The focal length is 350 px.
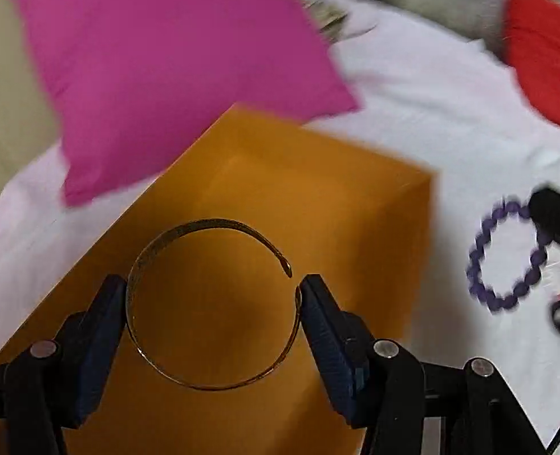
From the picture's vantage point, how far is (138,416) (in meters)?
0.19

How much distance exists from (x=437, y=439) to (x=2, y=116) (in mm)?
483

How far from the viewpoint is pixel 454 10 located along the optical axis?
78.0cm

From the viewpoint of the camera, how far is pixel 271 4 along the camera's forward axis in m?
0.36

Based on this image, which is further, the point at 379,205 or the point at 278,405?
the point at 379,205

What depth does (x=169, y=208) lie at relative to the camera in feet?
0.87

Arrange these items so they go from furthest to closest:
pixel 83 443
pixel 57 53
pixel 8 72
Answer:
pixel 8 72 > pixel 57 53 > pixel 83 443

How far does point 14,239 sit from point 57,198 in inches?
2.40

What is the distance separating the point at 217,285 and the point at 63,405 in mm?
191

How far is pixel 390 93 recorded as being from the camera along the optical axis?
20.36 inches

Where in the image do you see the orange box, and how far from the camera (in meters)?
(353, 199), 0.324 meters

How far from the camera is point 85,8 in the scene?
233 millimetres

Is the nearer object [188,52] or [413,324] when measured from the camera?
[413,324]

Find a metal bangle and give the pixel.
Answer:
[211,305]

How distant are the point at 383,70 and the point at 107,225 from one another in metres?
0.47

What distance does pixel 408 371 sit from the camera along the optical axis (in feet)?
0.24

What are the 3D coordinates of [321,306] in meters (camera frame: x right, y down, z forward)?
(0.012, 0.023, 0.100)

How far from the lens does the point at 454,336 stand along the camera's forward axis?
0.813 feet

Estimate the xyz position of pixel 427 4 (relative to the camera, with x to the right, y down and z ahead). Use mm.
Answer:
(466, -615, 805)
